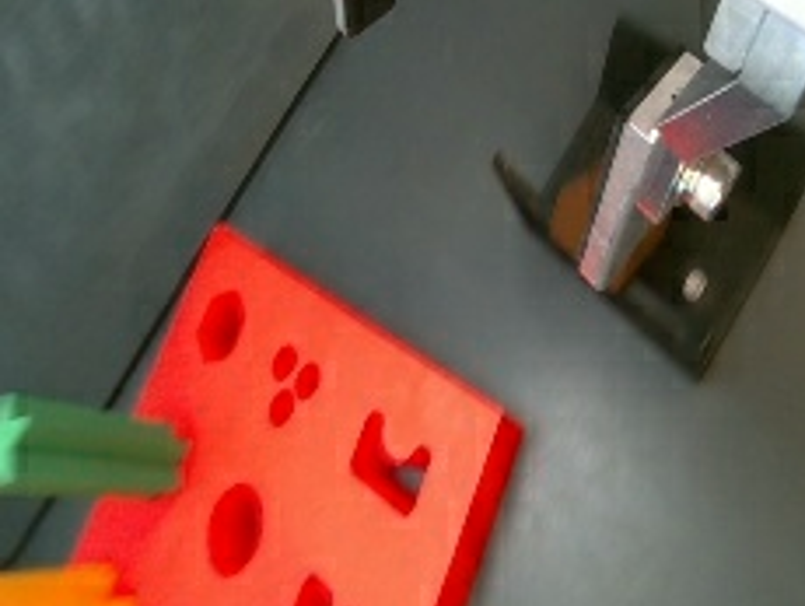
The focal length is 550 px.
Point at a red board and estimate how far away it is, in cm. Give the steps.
Position in the image: (337, 502)
Opposite edges: (187, 467), (471, 588)
Size in the image = sqrt((471 - 187)^2 + (588 - 467)^2) = 309 px
Physical size: about 18.1 cm
Depth = focal length * physical size / size in the image = 550 * 18.1 / 309 = 32.2 cm
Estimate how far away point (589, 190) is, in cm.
24.5
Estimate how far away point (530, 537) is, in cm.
30.0
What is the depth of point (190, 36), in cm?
42.0
